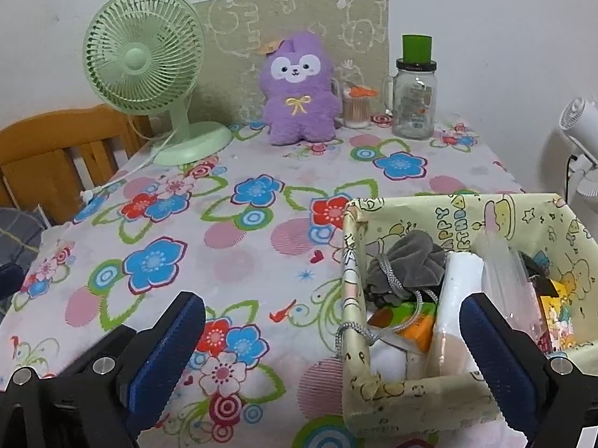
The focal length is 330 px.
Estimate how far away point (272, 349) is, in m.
0.256
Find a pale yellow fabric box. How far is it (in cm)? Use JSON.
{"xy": [537, 222], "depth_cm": 25.7}
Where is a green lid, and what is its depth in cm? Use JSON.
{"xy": [415, 44], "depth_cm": 49.6}
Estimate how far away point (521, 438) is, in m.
0.165
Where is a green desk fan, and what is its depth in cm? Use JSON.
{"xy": [145, 37], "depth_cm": 38.9}
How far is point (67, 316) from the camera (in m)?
0.268
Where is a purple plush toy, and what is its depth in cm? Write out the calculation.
Location: (296, 73)
Edges: (262, 91), (331, 85)
Size in pixels = sqrt((331 - 262)^2 + (91 - 85)^2) = 69 px
Actual size ≈ 12.7 cm
Distance = focal length * actual size / size in pixels = 330 * 12.7 / 69 = 60.7 cm
